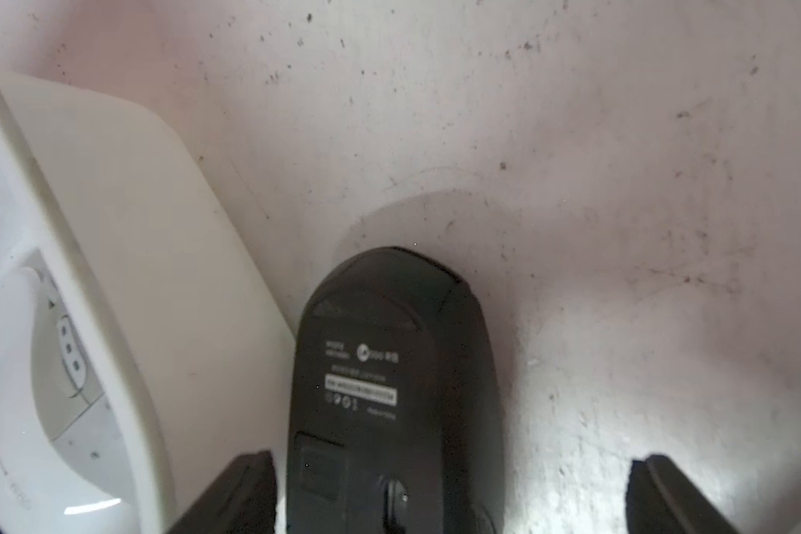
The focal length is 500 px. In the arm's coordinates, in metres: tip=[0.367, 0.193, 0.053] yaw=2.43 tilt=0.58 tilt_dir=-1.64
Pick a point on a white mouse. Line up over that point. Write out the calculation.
White mouse: at (42, 448)
Spot straight below the gripper: (526, 395)
Error right in the picture ≈ -0.151 m
Error up in the picture ≈ -0.026 m
Picture right, in the arm's axes = (cos(yaw), sin(yaw)) = (cos(2.43), sin(2.43)) = (-0.757, 0.653)
Picture up, in the arm's axes = (-sin(yaw), cos(yaw)) = (-0.653, -0.757)
Move = error right · picture right + error up · picture up = -0.151 · (-0.757, 0.653) + (-0.026) · (-0.653, -0.757) = (0.131, -0.079) m
Goal = tip + move = (0.367, 0.193) + (0.131, -0.079) = (0.498, 0.114) m
Distance to move = √(0.131² + (-0.079)²) = 0.153 m
Lined up before the move (within 0.02 m)? 0.153 ≥ 0.02, so no
